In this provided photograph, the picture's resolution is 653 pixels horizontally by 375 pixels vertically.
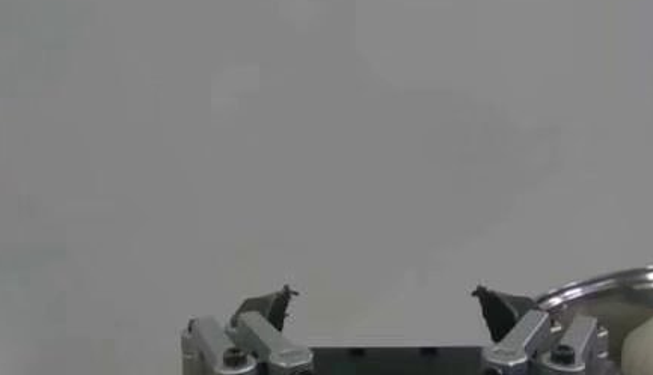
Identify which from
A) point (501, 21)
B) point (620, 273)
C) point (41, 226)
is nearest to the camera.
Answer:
point (620, 273)

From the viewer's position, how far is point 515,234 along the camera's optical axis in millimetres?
605

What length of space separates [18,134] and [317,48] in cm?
38.7

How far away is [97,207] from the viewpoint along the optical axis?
640mm

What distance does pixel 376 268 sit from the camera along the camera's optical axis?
2.039 feet

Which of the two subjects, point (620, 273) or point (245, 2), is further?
point (245, 2)

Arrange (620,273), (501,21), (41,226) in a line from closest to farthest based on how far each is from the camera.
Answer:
1. (620,273)
2. (501,21)
3. (41,226)

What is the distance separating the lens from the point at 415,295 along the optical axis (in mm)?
621

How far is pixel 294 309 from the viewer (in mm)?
633

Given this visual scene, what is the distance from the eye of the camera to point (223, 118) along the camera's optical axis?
2.028 feet

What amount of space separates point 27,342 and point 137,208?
0.758 ft

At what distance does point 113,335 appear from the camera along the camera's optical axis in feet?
2.143

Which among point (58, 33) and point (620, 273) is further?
point (58, 33)

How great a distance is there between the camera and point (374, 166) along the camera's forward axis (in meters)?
0.610

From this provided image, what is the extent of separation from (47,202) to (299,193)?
1.044ft

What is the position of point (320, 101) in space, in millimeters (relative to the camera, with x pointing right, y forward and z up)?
(-6, 608, 105)

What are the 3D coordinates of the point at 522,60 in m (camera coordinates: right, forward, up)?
(0.239, 0.587, 0.154)

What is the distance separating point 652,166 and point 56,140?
0.742 meters

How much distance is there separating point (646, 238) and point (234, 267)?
0.519 meters

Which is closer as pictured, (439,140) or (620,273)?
(620,273)

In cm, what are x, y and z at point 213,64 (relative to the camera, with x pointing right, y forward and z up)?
(-13.7, 61.4, 15.1)

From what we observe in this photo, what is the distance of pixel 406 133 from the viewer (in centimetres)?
60.4

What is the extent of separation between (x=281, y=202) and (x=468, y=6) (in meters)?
0.330
